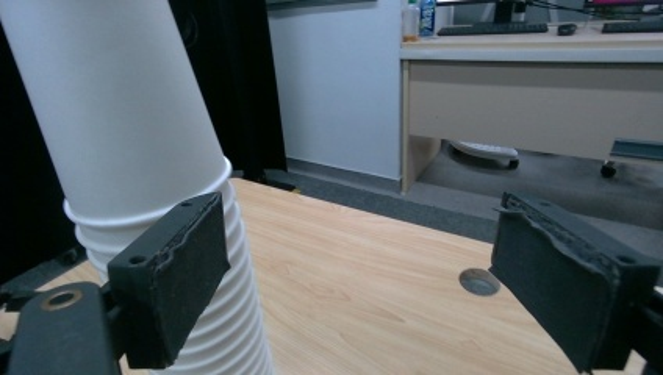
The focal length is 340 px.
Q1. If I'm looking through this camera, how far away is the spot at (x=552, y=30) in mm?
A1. ~1391 mm

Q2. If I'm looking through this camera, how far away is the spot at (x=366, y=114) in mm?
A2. ~1730 mm

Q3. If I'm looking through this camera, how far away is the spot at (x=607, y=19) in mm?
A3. ~1453 mm

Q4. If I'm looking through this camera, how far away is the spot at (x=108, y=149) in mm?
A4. ~155 mm

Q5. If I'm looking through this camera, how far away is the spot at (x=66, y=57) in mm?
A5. ~138 mm

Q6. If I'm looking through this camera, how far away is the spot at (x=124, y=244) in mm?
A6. ~175 mm

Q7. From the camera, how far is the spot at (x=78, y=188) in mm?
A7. ~164 mm

